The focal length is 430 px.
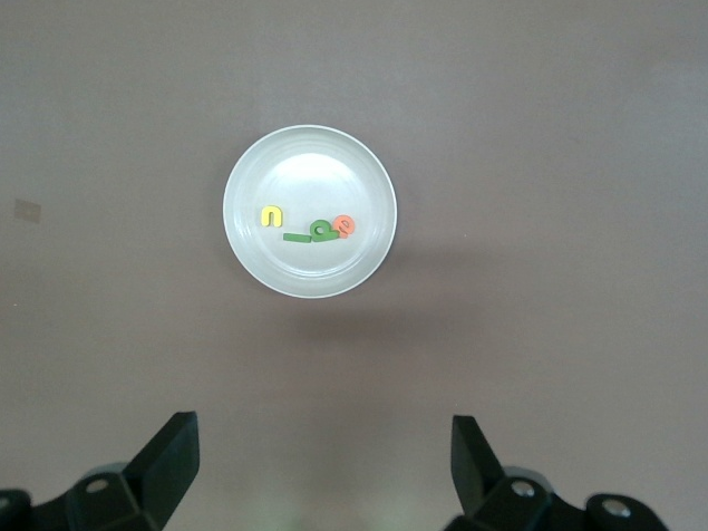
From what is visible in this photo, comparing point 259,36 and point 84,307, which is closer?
point 259,36

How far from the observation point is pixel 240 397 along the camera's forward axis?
1.864 feet

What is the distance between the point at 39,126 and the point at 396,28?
42.2cm

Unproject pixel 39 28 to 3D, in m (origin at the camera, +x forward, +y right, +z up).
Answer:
(0.474, -0.344, 0.260)

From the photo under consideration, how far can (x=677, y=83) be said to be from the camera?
1.600 feet

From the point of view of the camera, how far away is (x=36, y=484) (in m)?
0.596

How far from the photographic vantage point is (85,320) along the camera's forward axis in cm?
54.7

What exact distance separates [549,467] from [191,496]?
0.500m

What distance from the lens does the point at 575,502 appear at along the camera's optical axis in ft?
1.953

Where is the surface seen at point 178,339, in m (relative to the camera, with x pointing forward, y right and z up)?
(0.552, -0.224, -0.095)

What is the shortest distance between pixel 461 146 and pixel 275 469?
1.596ft

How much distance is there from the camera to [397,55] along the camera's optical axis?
48.1 centimetres

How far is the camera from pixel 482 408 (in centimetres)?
57.1

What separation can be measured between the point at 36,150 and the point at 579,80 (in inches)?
24.87

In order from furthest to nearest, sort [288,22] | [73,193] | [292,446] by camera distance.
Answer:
[292,446] → [73,193] → [288,22]

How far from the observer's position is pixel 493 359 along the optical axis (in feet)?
1.827

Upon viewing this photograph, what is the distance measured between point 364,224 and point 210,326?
23.4cm

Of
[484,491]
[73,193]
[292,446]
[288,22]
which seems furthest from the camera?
[292,446]

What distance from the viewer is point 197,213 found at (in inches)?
20.40

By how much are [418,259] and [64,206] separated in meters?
0.432

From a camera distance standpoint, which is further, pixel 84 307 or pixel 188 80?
pixel 84 307

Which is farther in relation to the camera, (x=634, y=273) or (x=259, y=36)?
(x=634, y=273)

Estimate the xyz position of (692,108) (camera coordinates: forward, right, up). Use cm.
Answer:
(49.3, 39.3, 18.2)
